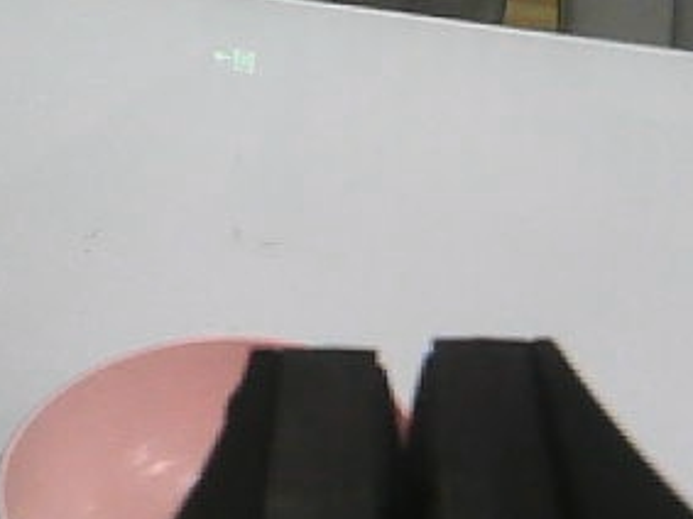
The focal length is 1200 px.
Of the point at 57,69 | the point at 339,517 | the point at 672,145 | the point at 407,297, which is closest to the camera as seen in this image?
the point at 339,517

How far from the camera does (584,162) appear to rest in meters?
0.730

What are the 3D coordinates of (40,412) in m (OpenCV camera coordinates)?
(-0.101, 0.050, 0.414)

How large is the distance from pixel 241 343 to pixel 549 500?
0.369 m

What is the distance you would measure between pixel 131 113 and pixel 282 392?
27.30 inches

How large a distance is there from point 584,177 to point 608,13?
1.993 ft

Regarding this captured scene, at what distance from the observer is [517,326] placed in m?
0.575

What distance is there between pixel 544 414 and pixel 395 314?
0.476 metres

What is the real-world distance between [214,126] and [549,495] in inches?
26.81

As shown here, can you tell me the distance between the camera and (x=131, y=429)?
442 millimetres

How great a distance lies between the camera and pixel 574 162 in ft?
2.394

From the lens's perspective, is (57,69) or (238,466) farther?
(57,69)

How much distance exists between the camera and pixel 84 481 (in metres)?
0.419

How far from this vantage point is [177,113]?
78.0 centimetres

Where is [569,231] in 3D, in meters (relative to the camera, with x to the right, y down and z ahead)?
(0.121, -0.015, 0.657)

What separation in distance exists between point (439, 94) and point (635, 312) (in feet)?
0.920

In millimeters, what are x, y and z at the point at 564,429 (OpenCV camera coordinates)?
(18, 14, 100)

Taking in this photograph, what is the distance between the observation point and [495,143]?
751mm

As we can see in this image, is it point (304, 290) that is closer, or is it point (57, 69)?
point (304, 290)

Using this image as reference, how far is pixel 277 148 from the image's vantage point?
740 mm

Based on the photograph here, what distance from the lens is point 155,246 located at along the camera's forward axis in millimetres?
631

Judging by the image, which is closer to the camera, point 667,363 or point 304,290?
point 667,363

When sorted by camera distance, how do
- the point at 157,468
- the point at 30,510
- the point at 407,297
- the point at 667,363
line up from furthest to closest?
the point at 407,297, the point at 667,363, the point at 157,468, the point at 30,510
